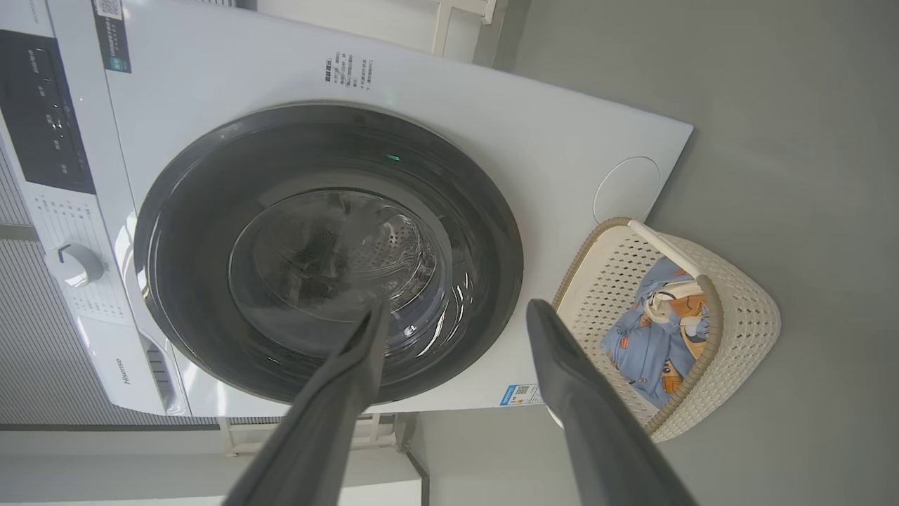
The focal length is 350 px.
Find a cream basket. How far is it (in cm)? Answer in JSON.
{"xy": [622, 248], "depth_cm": 49.6}
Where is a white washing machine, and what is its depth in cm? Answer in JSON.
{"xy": [282, 171], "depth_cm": 35.8}
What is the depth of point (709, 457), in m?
0.43
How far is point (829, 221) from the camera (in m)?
0.33
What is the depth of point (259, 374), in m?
0.52
